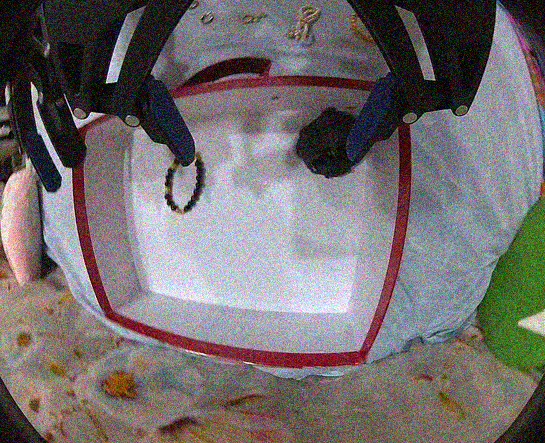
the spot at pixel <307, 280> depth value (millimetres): 240
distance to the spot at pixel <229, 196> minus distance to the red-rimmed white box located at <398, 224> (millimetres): 91
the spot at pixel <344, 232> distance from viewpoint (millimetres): 221
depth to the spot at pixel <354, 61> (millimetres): 167
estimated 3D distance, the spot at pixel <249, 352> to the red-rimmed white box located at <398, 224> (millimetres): 183
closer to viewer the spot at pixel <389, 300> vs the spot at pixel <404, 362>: spot at pixel <389, 300>
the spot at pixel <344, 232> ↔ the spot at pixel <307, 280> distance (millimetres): 71
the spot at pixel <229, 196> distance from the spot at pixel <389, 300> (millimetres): 189
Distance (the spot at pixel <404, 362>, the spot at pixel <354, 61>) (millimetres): 425
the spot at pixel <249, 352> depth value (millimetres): 185
